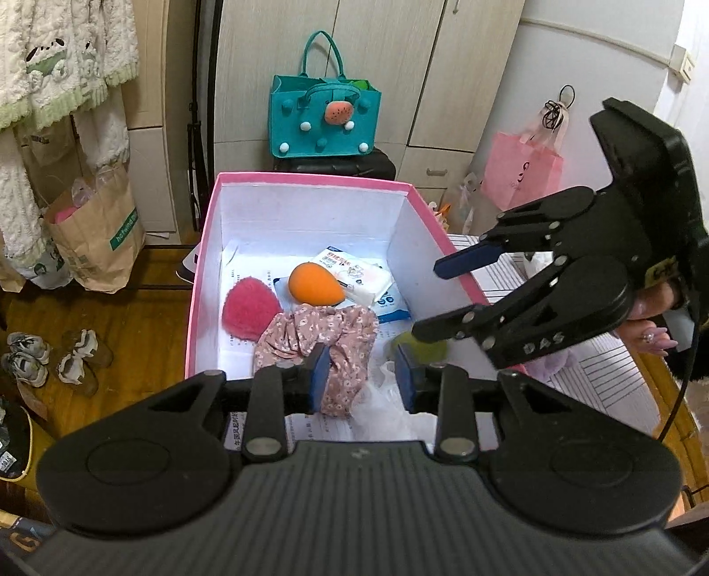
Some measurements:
(1) Is the red puff more than 9.4 centimetres wide, edge to edge? Answer yes or no.
Solution: no
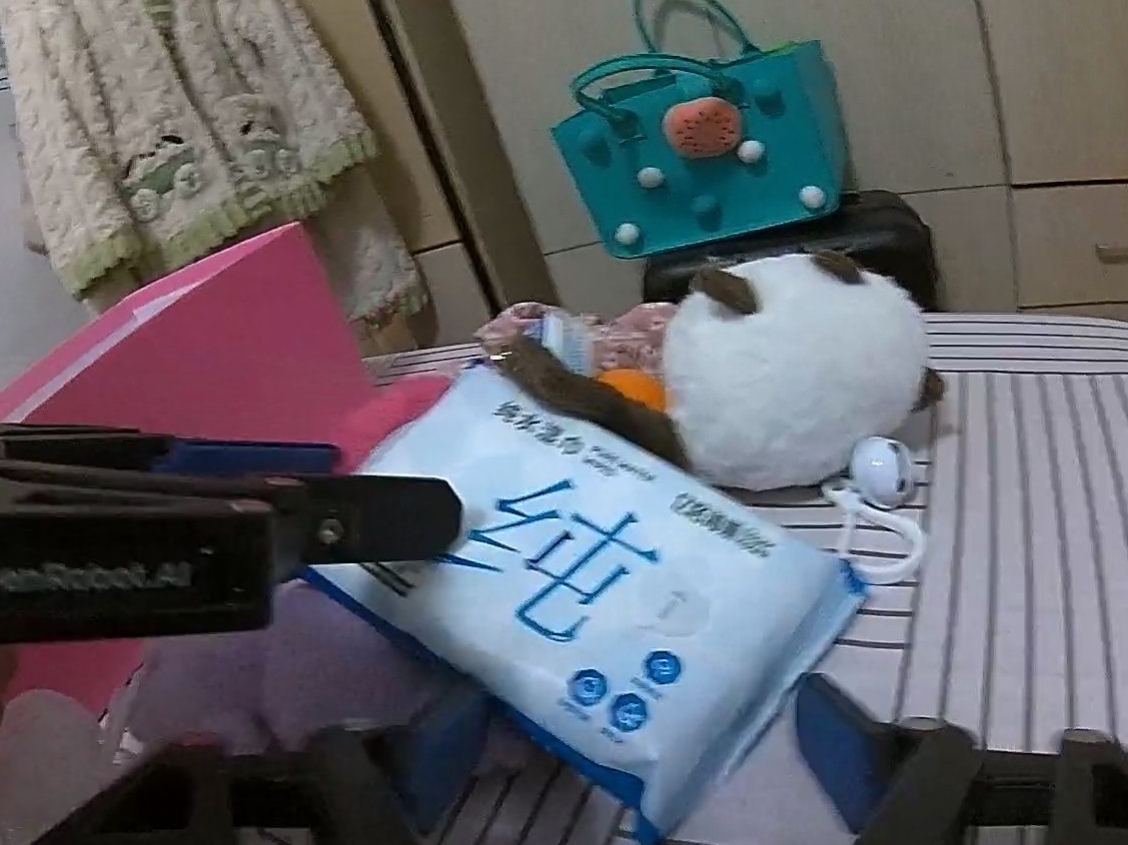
(2) Is the panda plush more than 10 centimetres wide, edge to edge? Answer yes or no.
Solution: no
